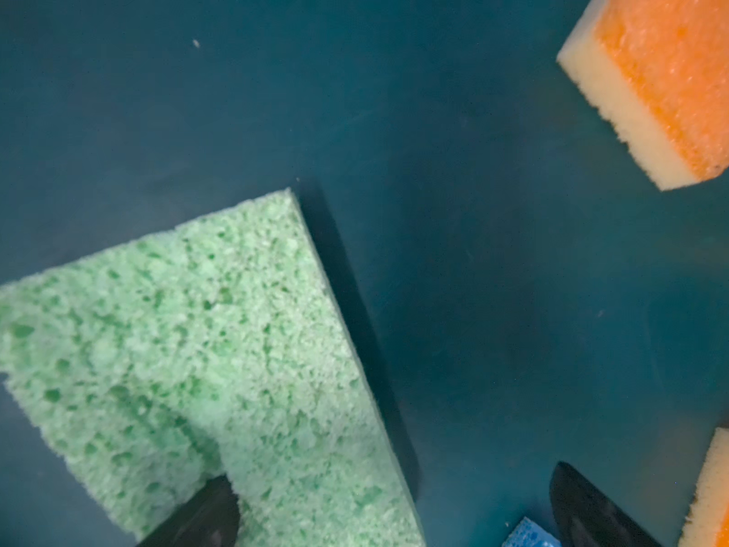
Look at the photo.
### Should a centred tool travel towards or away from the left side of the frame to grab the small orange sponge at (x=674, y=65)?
away from

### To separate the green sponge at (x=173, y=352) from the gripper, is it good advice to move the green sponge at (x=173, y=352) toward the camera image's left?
yes

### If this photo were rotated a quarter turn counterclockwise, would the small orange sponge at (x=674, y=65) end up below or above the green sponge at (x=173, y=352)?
above

